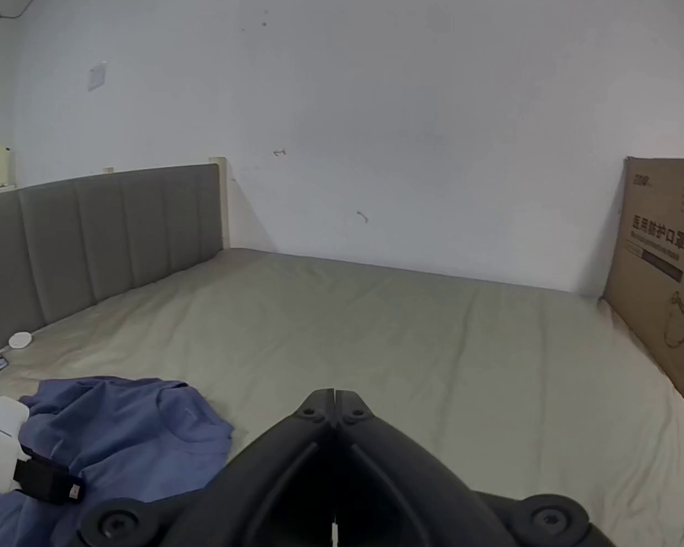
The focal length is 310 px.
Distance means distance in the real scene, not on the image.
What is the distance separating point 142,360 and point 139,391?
0.13 m

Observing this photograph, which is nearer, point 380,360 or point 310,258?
point 380,360

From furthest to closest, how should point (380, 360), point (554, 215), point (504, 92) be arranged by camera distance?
point (554, 215), point (504, 92), point (380, 360)

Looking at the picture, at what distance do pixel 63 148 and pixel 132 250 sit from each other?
1909 mm

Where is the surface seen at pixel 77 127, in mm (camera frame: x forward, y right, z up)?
(1513, -1849, 1010)

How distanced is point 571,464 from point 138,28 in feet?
7.67

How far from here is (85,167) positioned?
1.58 metres

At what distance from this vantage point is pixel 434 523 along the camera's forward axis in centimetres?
4.8

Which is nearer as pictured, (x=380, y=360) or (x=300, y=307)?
(x=380, y=360)

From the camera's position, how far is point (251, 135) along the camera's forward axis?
3.742 feet

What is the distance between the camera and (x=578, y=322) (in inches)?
27.65

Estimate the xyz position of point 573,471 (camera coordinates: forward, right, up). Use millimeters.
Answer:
(299, 321, -274)

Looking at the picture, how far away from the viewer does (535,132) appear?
0.82 metres

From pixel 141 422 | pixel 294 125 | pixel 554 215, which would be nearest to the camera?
pixel 141 422

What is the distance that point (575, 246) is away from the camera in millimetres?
887

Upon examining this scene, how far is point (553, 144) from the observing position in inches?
31.90

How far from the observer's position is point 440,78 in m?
0.86

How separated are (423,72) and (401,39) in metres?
0.14

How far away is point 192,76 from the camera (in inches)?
44.74

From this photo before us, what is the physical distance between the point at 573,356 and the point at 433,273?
0.56m

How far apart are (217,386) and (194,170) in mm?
872

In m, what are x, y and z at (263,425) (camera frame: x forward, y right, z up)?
(0.405, -0.110, -0.218)

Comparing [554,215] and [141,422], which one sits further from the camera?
[554,215]
